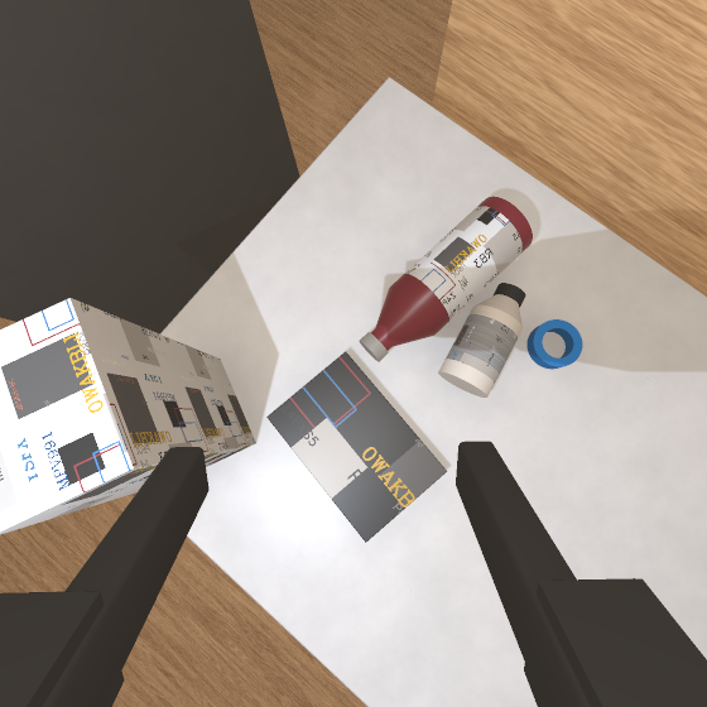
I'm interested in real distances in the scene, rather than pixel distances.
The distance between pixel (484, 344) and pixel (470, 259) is 8.3 cm.
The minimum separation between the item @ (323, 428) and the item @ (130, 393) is 2.5 cm.
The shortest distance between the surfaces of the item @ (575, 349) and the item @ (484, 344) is 1.7 cm.
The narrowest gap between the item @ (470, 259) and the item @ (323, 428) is 1.7 cm.
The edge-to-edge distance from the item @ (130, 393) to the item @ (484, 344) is 20.7 cm.
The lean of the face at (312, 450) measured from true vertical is 90°.
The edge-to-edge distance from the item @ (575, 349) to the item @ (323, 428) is 15.0 cm.
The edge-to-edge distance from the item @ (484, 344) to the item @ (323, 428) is 5.9 cm.
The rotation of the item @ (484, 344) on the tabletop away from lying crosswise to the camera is 61°.
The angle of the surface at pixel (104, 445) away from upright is 90°.
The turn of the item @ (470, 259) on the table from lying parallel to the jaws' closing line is 42°.
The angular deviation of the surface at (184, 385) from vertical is 0°.
